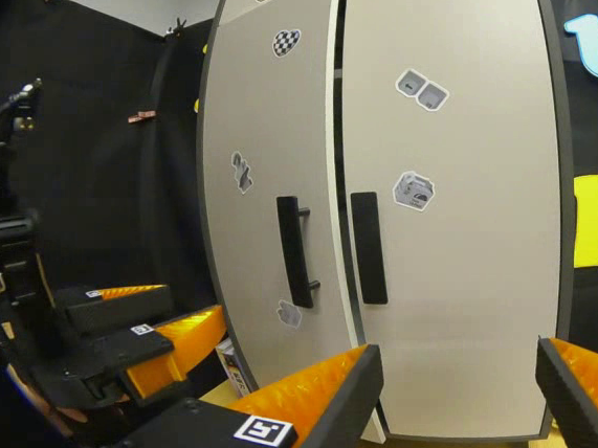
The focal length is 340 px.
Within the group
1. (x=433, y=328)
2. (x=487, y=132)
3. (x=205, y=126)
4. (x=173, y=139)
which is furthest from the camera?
(x=173, y=139)

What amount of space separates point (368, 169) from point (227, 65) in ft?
0.959

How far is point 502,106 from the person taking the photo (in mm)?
295

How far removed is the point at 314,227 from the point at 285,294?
12.1 centimetres

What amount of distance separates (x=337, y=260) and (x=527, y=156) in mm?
252

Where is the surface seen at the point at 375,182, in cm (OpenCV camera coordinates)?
(8.6, -5.3, 37.3)

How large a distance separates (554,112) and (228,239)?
1.542 ft

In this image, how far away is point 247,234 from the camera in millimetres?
467

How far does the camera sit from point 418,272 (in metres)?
0.372

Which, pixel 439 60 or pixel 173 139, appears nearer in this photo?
pixel 439 60

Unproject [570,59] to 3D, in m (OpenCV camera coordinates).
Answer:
(0.774, -0.595, 0.660)

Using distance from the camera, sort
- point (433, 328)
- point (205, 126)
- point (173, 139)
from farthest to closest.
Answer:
1. point (173, 139)
2. point (205, 126)
3. point (433, 328)

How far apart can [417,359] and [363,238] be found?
0.667 ft

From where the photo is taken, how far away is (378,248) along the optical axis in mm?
371

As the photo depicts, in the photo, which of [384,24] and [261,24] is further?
[261,24]

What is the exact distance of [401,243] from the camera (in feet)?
1.225

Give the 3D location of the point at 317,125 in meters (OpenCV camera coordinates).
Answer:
(0.016, -0.123, 0.363)

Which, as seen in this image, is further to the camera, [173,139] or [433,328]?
[173,139]

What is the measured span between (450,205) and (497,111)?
134 millimetres

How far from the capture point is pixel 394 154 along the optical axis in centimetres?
35.8

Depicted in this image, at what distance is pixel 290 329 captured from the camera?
0.458 metres

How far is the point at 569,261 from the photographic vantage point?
0.289 m

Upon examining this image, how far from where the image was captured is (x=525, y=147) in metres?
0.292
